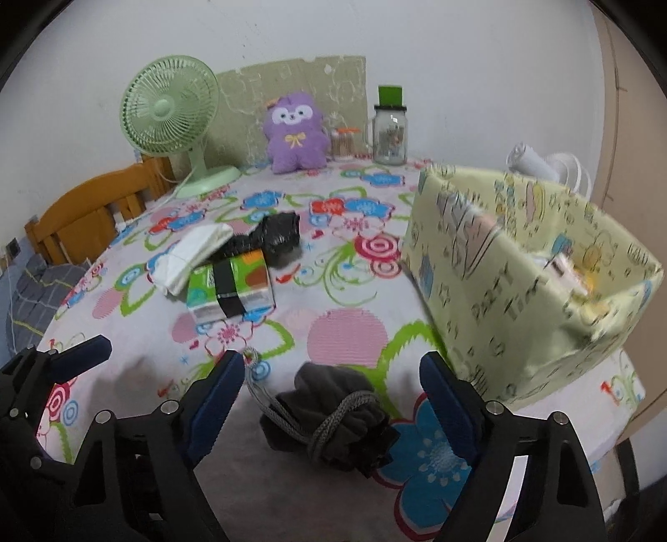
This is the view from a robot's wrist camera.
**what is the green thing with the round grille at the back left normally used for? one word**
cooling

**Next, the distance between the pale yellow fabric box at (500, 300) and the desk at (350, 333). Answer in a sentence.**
Taking depth into account, the pale yellow fabric box at (500, 300) and the desk at (350, 333) are 11.1 cm apart.

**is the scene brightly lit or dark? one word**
bright

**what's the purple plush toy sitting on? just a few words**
the table with the floral cover

